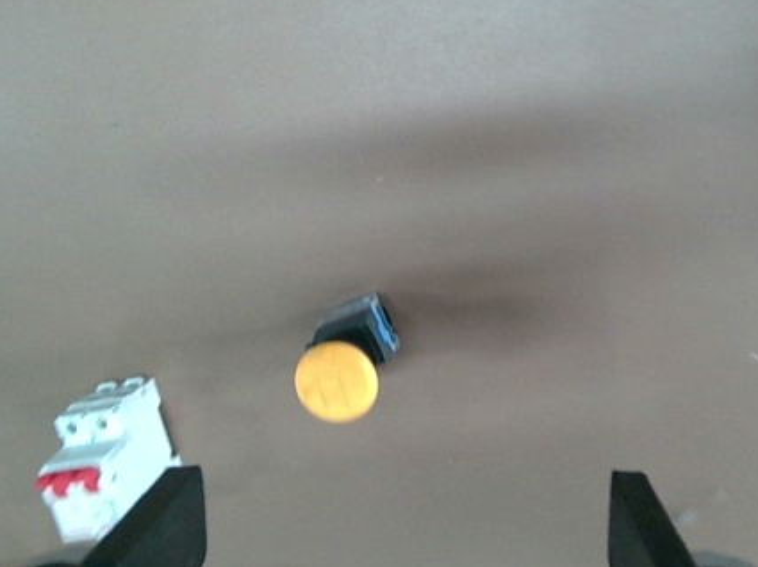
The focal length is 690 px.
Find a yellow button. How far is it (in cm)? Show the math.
Pixel: (337, 382)
Edge pixels: (295, 381), (377, 381)
Size in pixels = 377 - 295 = 82 px
True size ≈ 3.8 cm
Depth = focal length * true size / size in pixels = 690 * 3.8 / 82 = 32.0 cm
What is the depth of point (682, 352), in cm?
39.4
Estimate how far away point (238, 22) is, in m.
0.357
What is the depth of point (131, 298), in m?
0.393
